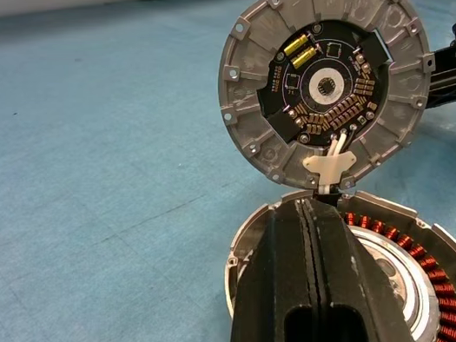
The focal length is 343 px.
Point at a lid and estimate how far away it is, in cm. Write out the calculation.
Pixel: (326, 71)
Endpoints: (236, 144), (414, 11)
Apparent size = √((414 - 236)² + (144 - 11)²) = 222 px
Physical size ≈ 8.9 cm
Depth = focal length × physical size / apparent size = 343 × 8.9 / 222 = 13.8 cm
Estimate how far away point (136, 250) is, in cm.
16.2
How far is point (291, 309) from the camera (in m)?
0.06
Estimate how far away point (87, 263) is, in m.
0.15
